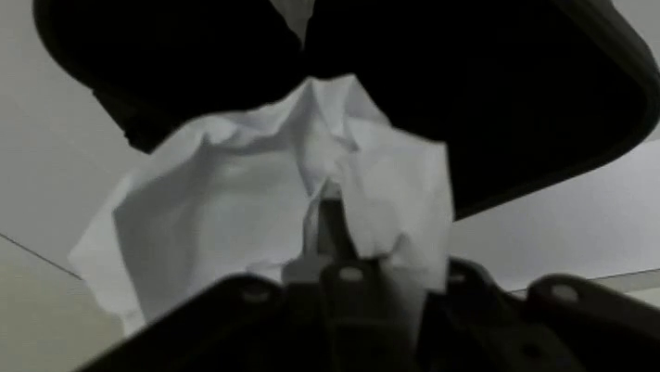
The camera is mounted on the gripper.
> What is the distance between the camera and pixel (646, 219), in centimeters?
Approx. 55.0 centimeters
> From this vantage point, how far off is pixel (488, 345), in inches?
Approx. 4.1 inches
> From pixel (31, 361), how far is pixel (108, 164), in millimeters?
Approx. 171 millimeters
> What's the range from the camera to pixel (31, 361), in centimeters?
Approx. 52.0 centimeters
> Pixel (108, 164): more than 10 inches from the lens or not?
Yes
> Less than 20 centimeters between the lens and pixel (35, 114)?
No
